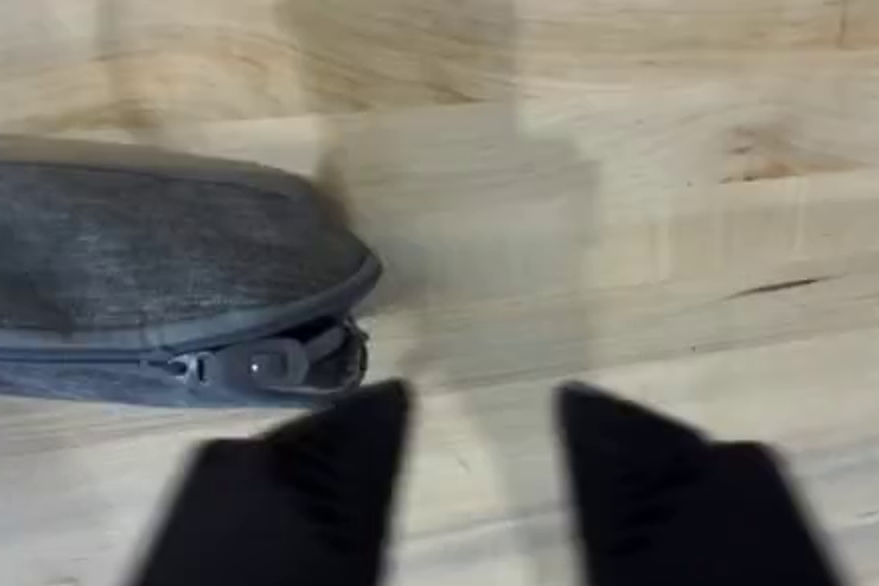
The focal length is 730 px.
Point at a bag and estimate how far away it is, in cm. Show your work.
Position in the image: (144, 287)
Edge pixels: (103, 398), (107, 166)
Apparent size = √((107 − 103)² + (398 − 166)²) = 232 px
Physical size ≈ 8.1 cm
Depth = focal length × physical size ÷ apparent size = 730 × 8.1 ÷ 232 = 25.5 cm
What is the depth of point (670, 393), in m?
0.393
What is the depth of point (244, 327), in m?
0.238
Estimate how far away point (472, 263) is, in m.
0.335
